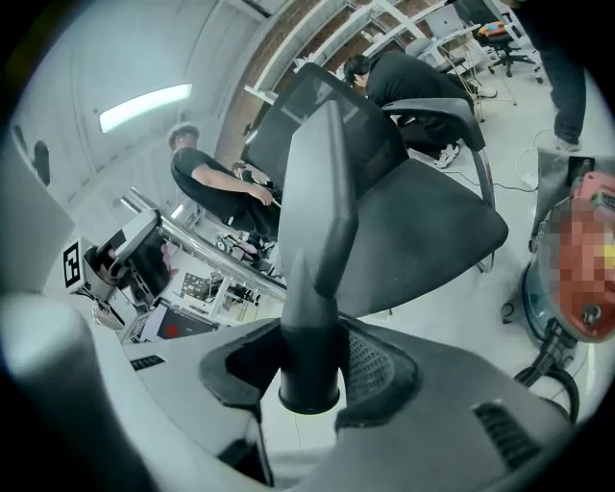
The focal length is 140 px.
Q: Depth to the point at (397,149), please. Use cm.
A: 41.5cm
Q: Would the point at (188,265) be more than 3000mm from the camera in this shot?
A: Yes
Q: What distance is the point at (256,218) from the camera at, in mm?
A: 1058mm
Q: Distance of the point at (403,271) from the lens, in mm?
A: 314mm
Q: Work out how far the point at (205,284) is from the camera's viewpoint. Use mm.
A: 1429mm
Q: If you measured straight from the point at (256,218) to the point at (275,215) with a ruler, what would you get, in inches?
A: 5.9in
